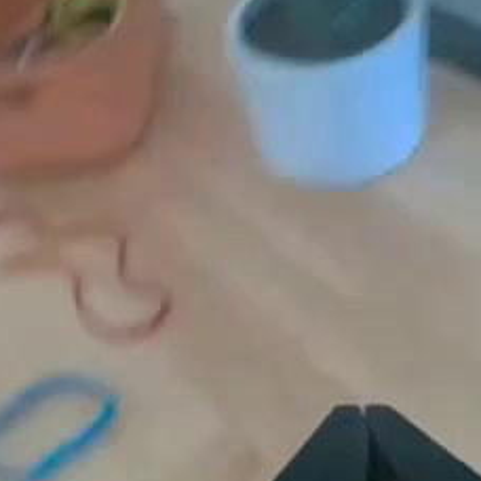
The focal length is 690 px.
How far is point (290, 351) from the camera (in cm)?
31.6
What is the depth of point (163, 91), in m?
0.442
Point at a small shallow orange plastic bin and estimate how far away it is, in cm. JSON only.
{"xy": [45, 117], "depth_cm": 37.2}
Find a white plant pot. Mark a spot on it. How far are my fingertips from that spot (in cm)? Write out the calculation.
Where the fingertips would meet: at (358, 449), depth ≈ 10.9 cm
White plant pot: at (340, 106), depth ≈ 32.7 cm
Ahead = object depth - fingertip depth = 32.7 - 10.9 = 21.8 cm
Right of the fingertips ≈ 1.3 cm
Down from the fingertips ≈ -12.6 cm
Distance = √(ahead² + right² + down²) = √(21.8² + 1.3² + (-12.6)²) = 25.2 cm
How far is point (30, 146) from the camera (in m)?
0.392
